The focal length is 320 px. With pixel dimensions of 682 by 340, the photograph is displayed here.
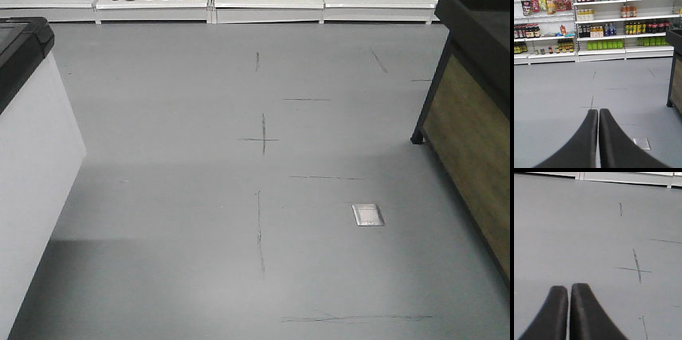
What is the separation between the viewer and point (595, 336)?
0.274 ft

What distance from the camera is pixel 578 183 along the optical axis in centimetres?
303.5

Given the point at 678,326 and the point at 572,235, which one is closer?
the point at 678,326

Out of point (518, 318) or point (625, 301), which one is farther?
point (625, 301)

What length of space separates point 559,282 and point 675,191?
6.400ft

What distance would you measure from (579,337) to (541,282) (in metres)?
1.57

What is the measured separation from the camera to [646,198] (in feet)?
9.49

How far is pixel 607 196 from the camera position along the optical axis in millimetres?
2829

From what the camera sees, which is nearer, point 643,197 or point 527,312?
point 527,312

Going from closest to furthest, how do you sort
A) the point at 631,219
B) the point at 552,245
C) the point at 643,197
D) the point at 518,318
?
the point at 518,318 → the point at 552,245 → the point at 631,219 → the point at 643,197

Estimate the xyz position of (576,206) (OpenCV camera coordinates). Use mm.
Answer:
(-172, -401, 2554)

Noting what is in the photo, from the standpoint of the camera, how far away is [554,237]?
2.06 metres

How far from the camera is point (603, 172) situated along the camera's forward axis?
3138mm

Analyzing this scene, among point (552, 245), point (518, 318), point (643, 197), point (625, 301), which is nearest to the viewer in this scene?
point (518, 318)

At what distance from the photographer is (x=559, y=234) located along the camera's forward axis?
82.72 inches

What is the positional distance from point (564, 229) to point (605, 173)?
3.941 feet

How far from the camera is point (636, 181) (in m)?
3.22

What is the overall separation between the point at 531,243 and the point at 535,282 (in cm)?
40.9

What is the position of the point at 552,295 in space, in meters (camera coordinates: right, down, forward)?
(-0.015, 0.013, 0.104)

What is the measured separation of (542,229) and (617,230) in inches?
21.01

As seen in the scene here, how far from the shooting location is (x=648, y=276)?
1.82m

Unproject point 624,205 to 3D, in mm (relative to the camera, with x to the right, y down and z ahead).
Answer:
(222, -423, 2689)

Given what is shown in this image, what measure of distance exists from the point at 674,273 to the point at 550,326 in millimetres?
1852
